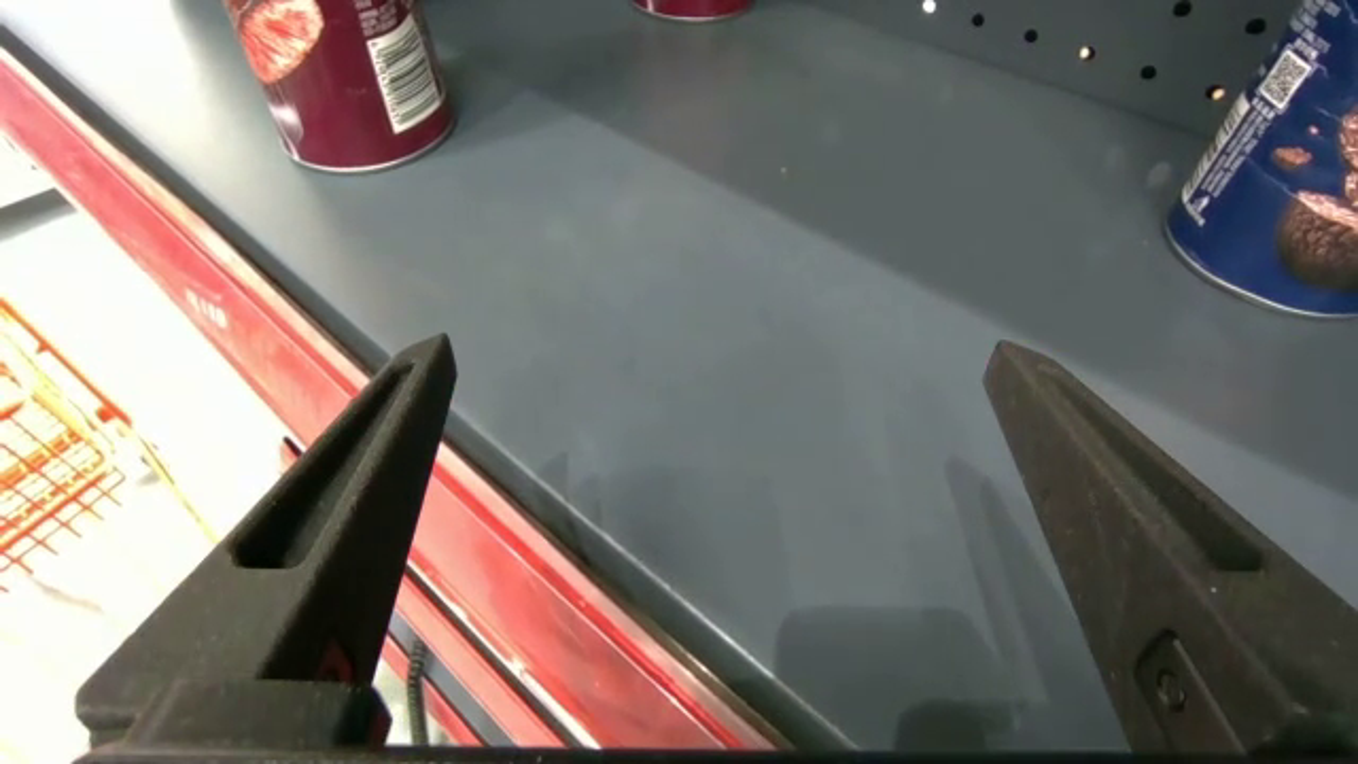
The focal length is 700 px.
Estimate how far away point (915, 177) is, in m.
0.263
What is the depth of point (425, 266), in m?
0.225
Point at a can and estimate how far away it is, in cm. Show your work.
Location: (342, 60)
Endpoints: (266, 96), (430, 44)
Size in the image = sqrt((430 - 266)^2 + (96 - 44)^2) = 172 px
Physical size ≈ 5.9 cm
Distance = focal length * physical size / size in the image = 700 * 5.9 / 172 = 24.0 cm
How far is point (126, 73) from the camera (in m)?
0.300
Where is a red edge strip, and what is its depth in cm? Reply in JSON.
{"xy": [582, 654], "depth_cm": 16.4}
